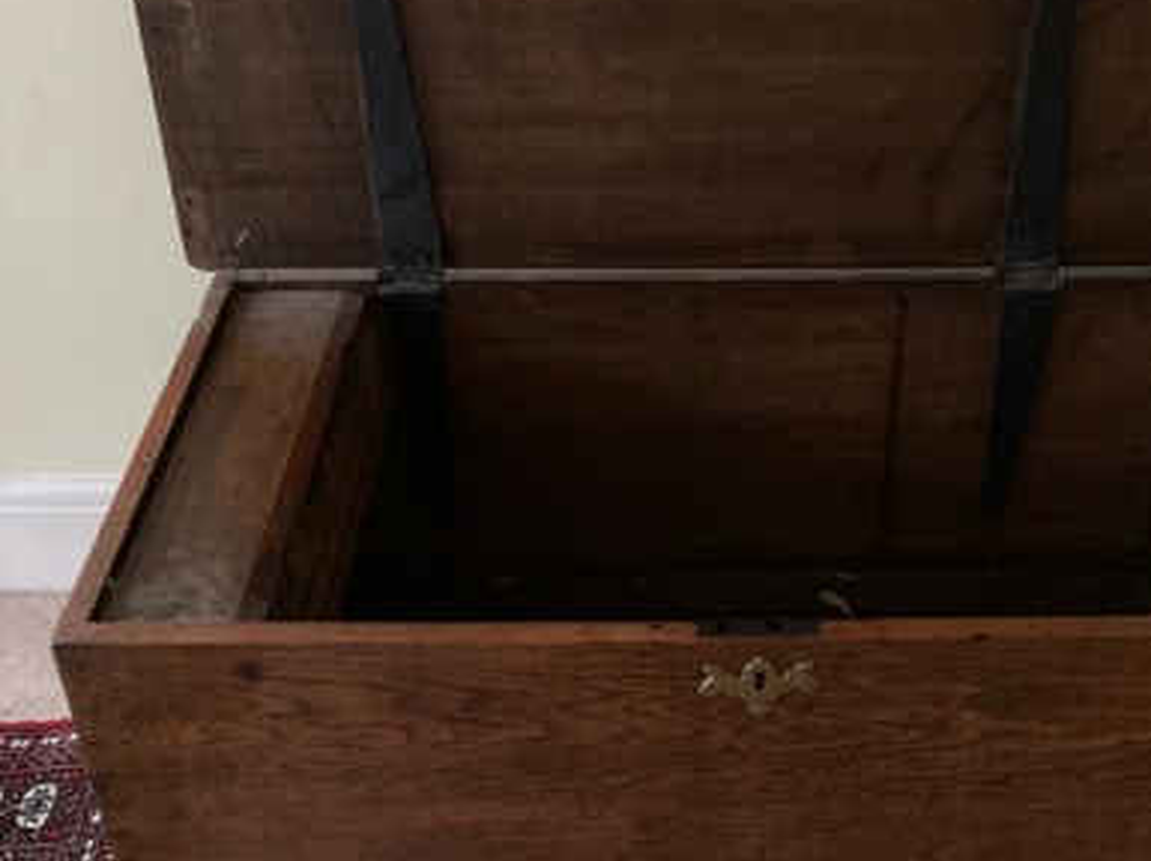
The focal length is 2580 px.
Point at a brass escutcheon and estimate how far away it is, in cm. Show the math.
Location: (760, 683)
Edge pixels: (701, 689), (814, 680)
Apparent size = √((814 − 701)² + (689 − 680)²) = 113 px
Actual size ≈ 8.4 cm
Depth = focal length × actual size / apparent size = 2580 × 8.4 / 113 = 191.8 cm
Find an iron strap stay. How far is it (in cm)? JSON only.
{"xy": [402, 213], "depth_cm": 225.4}
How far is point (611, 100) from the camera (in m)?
2.211
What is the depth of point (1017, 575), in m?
2.539
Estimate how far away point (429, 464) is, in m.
2.422
